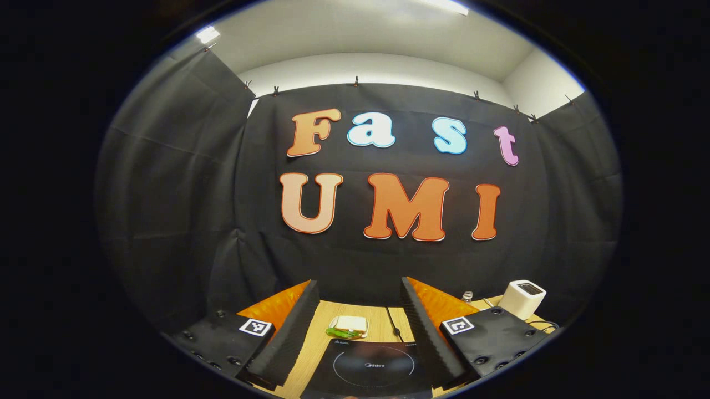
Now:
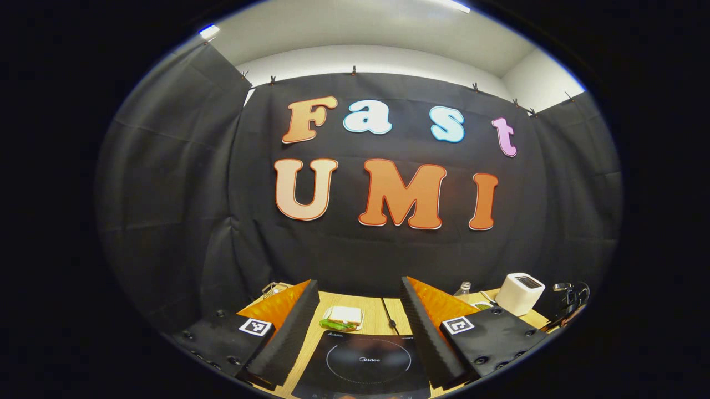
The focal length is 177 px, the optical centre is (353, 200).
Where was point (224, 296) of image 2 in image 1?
[229, 303]
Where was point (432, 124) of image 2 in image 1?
[435, 136]
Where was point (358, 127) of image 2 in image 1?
[361, 140]
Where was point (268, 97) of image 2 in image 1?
[272, 108]
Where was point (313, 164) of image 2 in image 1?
[318, 178]
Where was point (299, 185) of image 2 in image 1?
[305, 199]
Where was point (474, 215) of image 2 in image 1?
[477, 226]
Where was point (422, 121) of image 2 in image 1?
[425, 133]
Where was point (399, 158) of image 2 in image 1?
[403, 171]
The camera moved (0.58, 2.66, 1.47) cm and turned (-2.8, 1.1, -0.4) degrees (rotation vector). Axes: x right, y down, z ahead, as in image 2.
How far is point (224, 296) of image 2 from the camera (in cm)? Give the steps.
Same point in image 1: (229, 303)
Lens distortion: too large to triangulate
Depth: about 55.7 cm
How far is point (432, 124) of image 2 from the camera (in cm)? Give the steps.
Same point in image 1: (435, 136)
Lens distortion: too large to triangulate
Depth: about 66.1 cm
